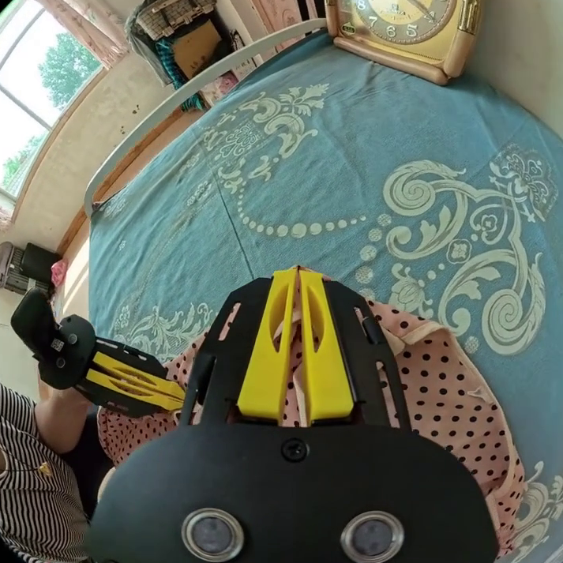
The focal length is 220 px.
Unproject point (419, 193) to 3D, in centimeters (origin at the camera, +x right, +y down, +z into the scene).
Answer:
(13.0, -8.4, 17.3)

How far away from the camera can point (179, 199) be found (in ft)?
1.026

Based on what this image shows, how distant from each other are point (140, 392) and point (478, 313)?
298 mm

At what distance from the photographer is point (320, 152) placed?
23.1cm

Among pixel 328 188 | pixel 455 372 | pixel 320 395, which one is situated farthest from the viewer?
pixel 328 188

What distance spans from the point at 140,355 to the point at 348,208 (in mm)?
262

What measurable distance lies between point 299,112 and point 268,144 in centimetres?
7.4

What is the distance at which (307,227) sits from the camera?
21.2cm

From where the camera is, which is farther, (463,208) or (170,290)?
(170,290)

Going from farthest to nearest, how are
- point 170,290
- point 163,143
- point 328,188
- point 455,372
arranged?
point 163,143
point 170,290
point 328,188
point 455,372

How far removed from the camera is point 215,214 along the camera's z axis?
0.880 ft

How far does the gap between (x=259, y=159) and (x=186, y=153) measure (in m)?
0.183

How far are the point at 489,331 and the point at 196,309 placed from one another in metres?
0.286

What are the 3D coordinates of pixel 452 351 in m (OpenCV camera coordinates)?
(0.129, 0.054, 0.131)

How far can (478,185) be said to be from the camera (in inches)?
5.82

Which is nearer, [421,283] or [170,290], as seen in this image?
[421,283]

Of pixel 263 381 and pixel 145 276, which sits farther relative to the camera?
pixel 145 276

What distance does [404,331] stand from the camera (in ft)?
0.454

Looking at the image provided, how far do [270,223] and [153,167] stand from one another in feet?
1.173

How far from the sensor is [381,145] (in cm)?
20.2

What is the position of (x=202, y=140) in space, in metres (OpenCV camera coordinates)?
(-0.147, -0.253, 0.340)

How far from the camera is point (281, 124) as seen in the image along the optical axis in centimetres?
27.5

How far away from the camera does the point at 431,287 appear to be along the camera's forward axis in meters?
0.152
